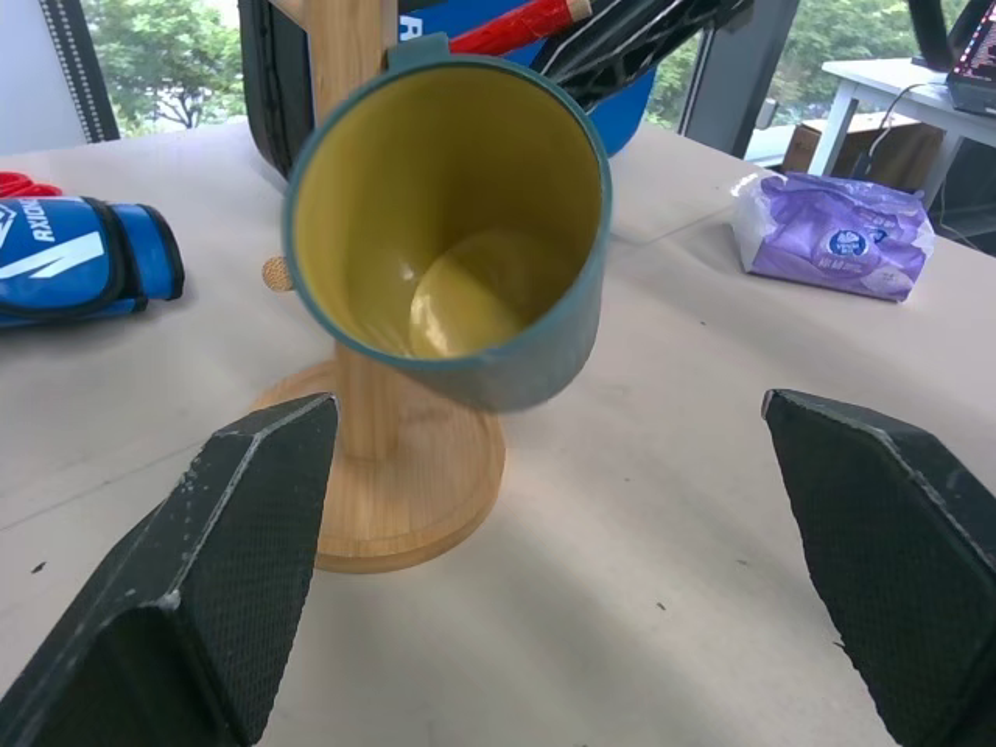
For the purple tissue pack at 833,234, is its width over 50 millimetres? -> yes
